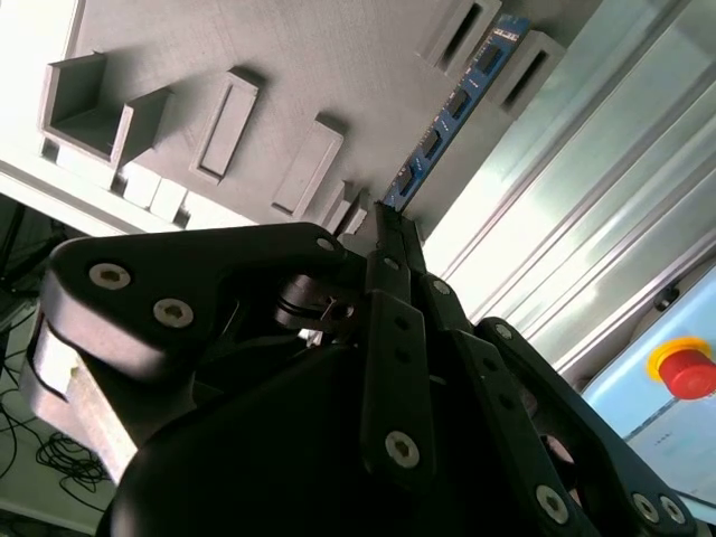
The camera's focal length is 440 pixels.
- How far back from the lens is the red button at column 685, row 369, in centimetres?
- It's roughly 25.2 centimetres from the lens.
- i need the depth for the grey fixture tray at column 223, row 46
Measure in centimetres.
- Its depth is about 21.2 centimetres.
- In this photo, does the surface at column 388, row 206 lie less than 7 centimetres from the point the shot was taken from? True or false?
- False.
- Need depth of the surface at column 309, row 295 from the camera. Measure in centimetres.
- I'd estimate 10.7 centimetres.
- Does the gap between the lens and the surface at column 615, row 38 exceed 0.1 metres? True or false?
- True.
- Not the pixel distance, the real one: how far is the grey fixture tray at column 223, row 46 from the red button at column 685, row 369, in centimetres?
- I get 30.5 centimetres.
